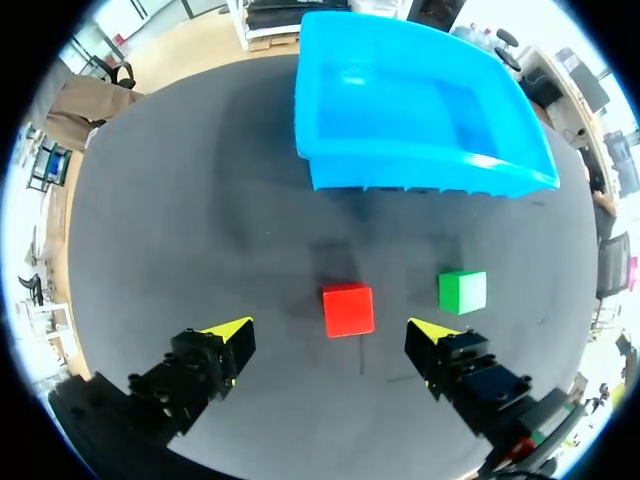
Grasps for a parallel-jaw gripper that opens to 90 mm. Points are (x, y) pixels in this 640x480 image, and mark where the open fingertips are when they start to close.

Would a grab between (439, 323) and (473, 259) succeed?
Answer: Yes

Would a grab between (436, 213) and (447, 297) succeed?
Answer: No

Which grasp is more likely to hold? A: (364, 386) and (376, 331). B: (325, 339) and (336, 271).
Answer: B

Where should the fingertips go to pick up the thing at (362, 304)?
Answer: [[308, 309], [380, 303]]

